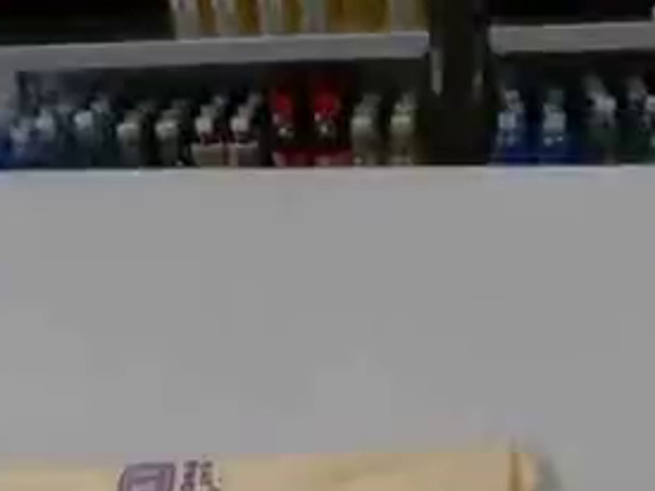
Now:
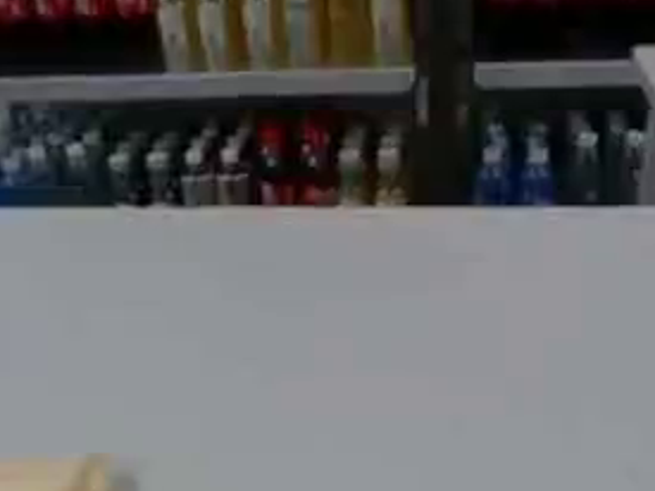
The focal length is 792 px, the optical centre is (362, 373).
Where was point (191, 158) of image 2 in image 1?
[201, 126]
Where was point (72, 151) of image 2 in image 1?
[81, 120]
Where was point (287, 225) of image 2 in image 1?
[304, 187]
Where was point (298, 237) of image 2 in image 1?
[315, 199]
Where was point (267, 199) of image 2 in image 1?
[281, 165]
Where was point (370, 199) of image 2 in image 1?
[384, 165]
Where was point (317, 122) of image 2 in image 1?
[329, 89]
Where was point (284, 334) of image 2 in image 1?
[302, 297]
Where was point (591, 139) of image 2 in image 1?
[609, 104]
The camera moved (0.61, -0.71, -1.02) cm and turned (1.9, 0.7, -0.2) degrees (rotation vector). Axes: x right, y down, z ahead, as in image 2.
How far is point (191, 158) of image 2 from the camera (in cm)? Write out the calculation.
Match in image 1: (201, 126)
Lens distortion: small
With the camera's turn undone = (201, 126) rotated by (-1.9, -0.7, 0.2) degrees = (193, 153)
Disparity in y = 153 − 158 = -5 px, too small to triangulate
Estimated depth ≈ 142.9 cm
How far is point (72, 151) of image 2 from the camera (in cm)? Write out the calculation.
Match in image 1: (81, 120)
Lens distortion: small
With the camera's turn undone = (81, 120) rotated by (-1.9, -0.7, 0.2) degrees = (74, 147)
Disparity in y = 147 − 151 = -4 px, too small to triangulate
Estimated depth ≈ 144.0 cm
